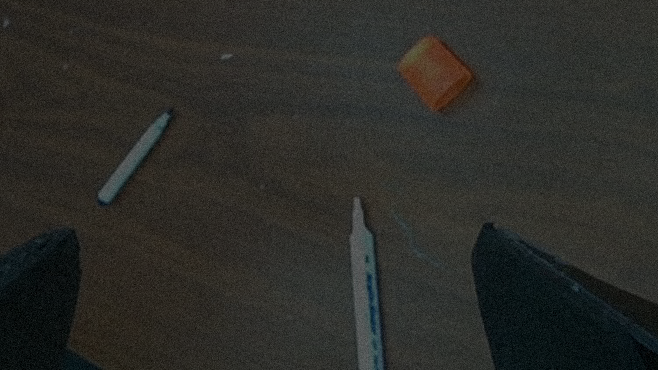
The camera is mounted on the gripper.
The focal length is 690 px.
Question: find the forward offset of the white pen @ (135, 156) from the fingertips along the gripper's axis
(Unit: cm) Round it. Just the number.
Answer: 22

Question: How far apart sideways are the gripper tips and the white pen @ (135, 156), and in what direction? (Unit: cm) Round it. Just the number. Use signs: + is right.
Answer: -10

